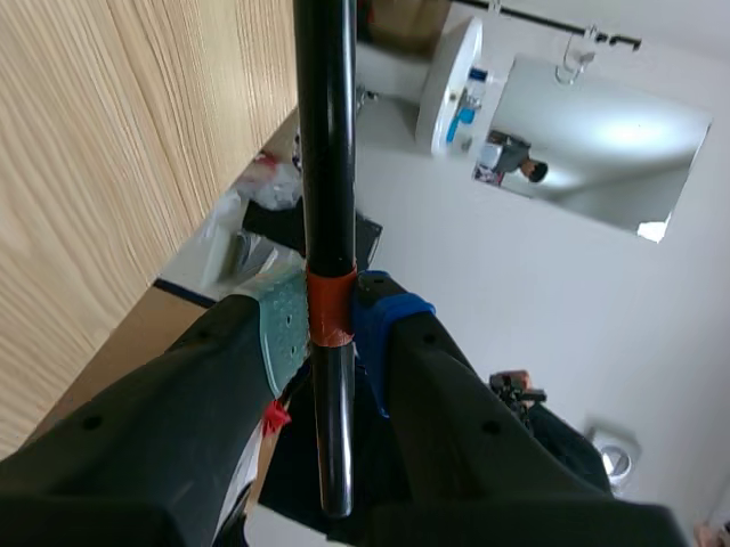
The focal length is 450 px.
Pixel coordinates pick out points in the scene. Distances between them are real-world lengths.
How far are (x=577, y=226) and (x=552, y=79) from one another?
68.6cm

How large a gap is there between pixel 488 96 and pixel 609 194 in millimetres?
720

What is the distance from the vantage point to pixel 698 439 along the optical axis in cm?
201.4

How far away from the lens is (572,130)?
2.04 meters

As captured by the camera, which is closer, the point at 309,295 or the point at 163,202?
the point at 309,295

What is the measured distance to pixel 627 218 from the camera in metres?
2.02

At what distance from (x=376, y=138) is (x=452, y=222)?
56.1 centimetres

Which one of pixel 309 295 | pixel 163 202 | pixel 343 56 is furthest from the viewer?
pixel 163 202

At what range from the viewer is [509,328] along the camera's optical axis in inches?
85.56

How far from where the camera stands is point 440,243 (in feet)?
7.24

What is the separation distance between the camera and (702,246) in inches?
77.21

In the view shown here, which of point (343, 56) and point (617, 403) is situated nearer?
point (343, 56)

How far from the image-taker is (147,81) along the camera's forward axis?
20.6cm

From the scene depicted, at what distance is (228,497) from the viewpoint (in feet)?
1.92

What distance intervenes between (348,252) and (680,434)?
2.50m

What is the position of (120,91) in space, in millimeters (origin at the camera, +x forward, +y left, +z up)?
(192, 110, 78)

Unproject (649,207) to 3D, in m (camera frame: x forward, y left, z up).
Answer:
(1.996, -1.255, 0.284)
